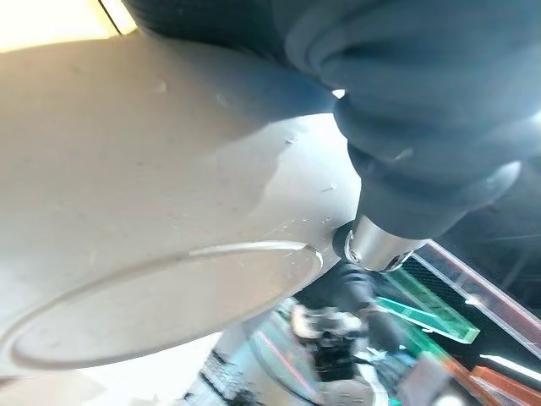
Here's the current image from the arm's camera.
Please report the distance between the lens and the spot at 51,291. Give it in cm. 7.5 centimetres
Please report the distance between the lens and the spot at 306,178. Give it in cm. 9.8 centimetres
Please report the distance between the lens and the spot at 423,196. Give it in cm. 6.2 centimetres
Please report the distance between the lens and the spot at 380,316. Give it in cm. 21.5 centimetres
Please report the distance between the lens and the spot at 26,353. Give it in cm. 9.0 centimetres
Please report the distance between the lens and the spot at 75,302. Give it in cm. 8.3 centimetres
